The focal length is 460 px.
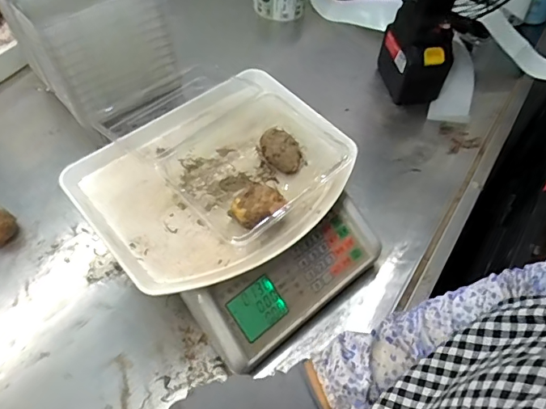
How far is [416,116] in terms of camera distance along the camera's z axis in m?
0.74

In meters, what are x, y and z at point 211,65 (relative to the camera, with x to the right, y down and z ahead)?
(-0.142, -0.323, 1.063)

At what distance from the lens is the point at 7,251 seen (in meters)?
0.60

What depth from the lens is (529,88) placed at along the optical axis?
0.77m

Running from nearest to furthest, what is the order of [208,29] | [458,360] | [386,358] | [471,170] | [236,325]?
[458,360] → [386,358] → [236,325] → [471,170] → [208,29]

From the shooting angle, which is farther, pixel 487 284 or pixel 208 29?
pixel 208 29

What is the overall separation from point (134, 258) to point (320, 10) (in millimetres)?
648

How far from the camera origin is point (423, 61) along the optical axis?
694mm

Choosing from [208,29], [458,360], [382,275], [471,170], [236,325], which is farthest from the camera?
[208,29]

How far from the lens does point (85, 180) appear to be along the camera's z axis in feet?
1.71

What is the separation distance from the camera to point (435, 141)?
73.0 centimetres

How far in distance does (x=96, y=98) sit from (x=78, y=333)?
0.31 metres

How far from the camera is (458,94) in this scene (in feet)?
2.40

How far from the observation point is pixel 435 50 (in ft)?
2.21

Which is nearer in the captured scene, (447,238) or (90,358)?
(90,358)

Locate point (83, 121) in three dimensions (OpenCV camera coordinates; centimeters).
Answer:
(-27.0, -11.8, 64.9)

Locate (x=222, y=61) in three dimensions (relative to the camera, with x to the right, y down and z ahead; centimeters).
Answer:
(-11.5, -32.1, 103.4)

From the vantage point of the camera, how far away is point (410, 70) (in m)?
0.71

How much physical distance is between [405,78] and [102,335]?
56.3cm

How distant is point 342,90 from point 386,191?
233mm

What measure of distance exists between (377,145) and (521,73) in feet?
0.85

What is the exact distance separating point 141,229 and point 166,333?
139 mm
